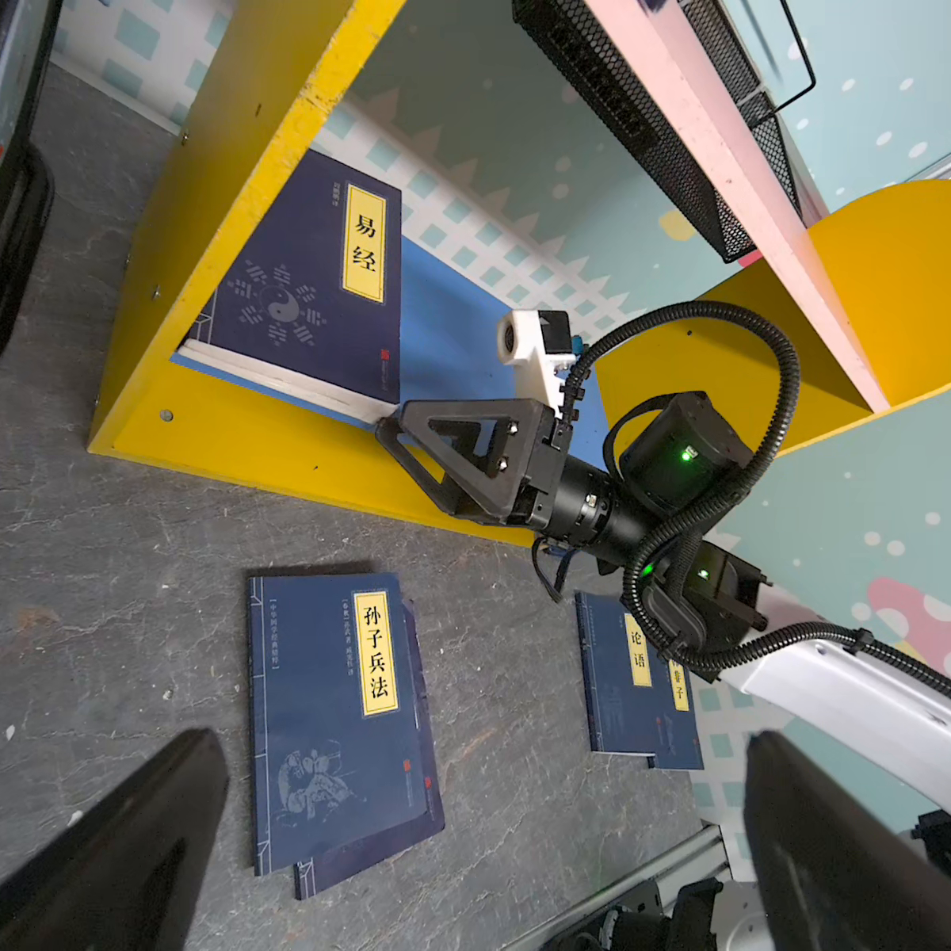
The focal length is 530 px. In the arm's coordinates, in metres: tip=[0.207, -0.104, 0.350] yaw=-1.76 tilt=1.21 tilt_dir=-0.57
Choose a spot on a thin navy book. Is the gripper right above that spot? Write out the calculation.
Thin navy book: pixel (298, 325)
Going straight down, the gripper lands at: (53, 813)
Error right in the picture ≈ 0.007 m
Error up in the picture ≈ 0.243 m
Picture right, in the arm's axes = (cos(yaw), sin(yaw)) = (cos(-1.76), sin(-1.76)) = (-0.188, -0.982)
Picture up, in the arm's axes = (-sin(yaw), cos(yaw)) = (0.982, -0.188)
Move = error right · picture right + error up · picture up = 0.007 · (-0.188, -0.982) + 0.243 · (0.982, -0.188) = (0.237, -0.053) m
New position = tip + move = (0.207, -0.104) + (0.237, -0.053) = (0.444, -0.157) m
Length of the move = √(0.237² + (-0.053)²) = 0.243 m
Lined up (within 0.02 m)? 0.243 ≥ 0.02, so no
